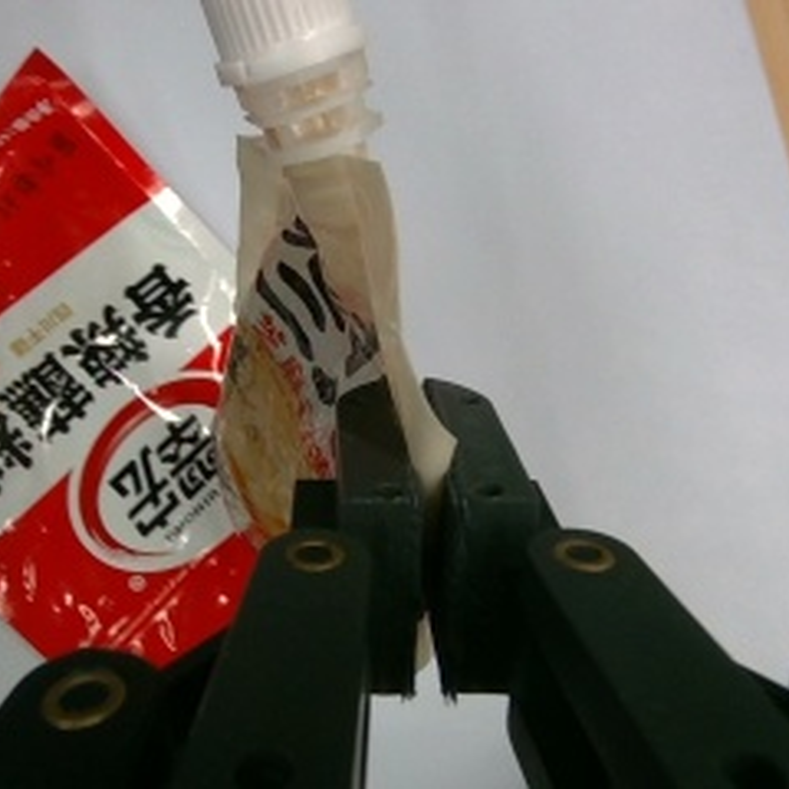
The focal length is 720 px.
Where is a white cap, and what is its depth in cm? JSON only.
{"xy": [287, 41], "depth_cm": 7.6}
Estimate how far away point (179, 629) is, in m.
0.265
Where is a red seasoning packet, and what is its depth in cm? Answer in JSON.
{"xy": [11, 409], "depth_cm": 25.9}
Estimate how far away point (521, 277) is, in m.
0.338
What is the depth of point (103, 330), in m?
0.276
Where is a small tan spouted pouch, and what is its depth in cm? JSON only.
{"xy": [300, 353], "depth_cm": 11.7}
